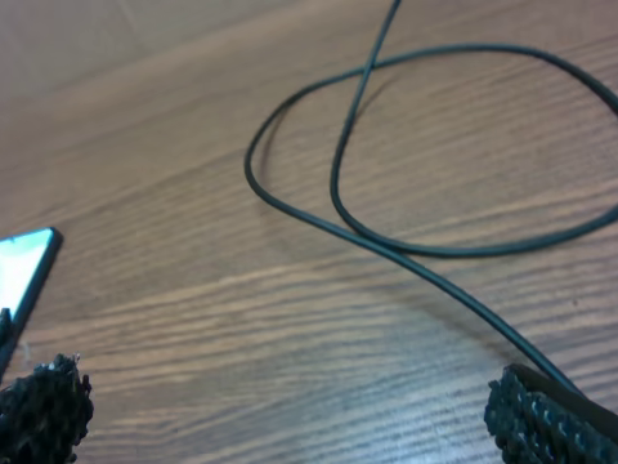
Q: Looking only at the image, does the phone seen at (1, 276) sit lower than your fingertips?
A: no
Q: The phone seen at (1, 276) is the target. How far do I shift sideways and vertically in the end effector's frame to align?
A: 20 cm to the left; 7 cm down
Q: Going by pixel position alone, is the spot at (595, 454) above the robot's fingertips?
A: no
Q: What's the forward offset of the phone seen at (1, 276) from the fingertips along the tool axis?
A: 17 cm
